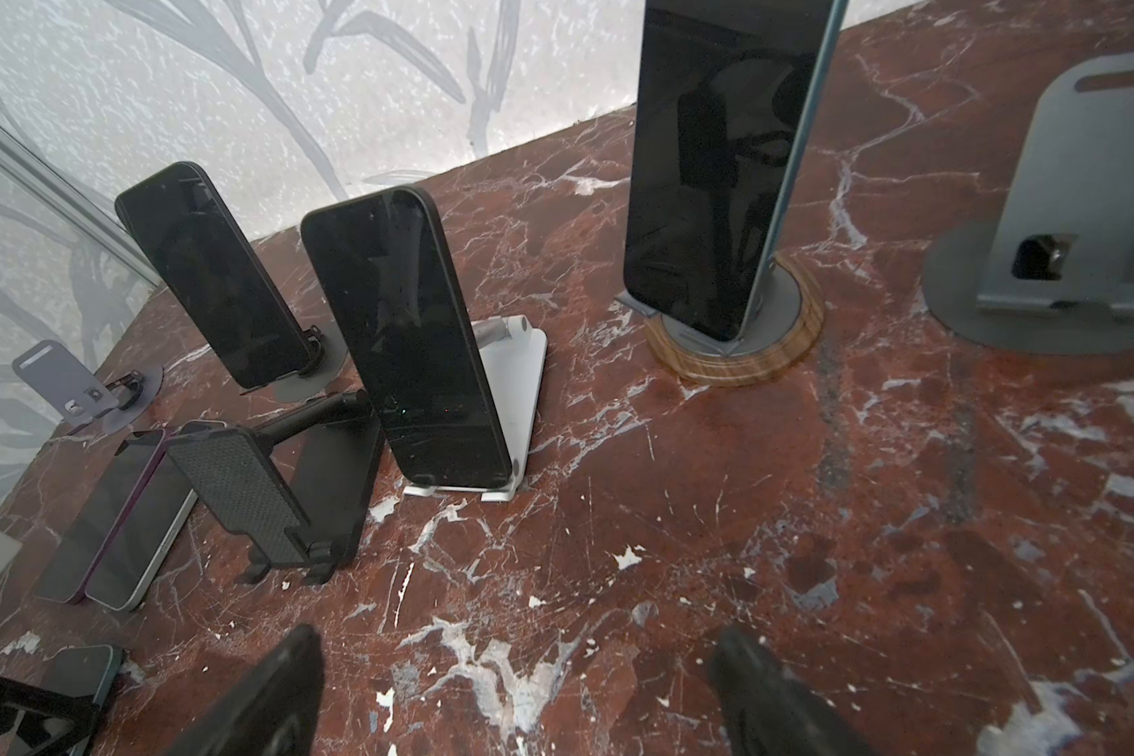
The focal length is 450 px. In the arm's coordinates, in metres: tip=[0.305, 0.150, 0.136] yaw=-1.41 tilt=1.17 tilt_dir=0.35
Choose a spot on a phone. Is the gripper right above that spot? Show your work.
Phone: at (91, 668)
Where the gripper would land: (631, 704)
Gap right in the picture ≈ -0.358 m
Gap up in the picture ≈ 0.032 m
Picture right, in the arm's axes = (cos(yaw), sin(yaw)) = (cos(-1.41), sin(-1.41)) = (0.160, -0.987)
Picture up, in the arm's axes = (-sin(yaw), cos(yaw)) = (0.987, 0.160)
Move = gap right × picture right + gap up × picture up = -0.358 × (0.160, -0.987) + 0.032 × (0.987, 0.160) = (-0.026, 0.358) m
Target = tip + move = (0.305, 0.150) + (-0.026, 0.358) = (0.279, 0.508) m
Length of the move = √((-0.026)² + 0.358²) = 0.359 m
Lined up (within 0.02 m)? 0.359 ≥ 0.02, so no
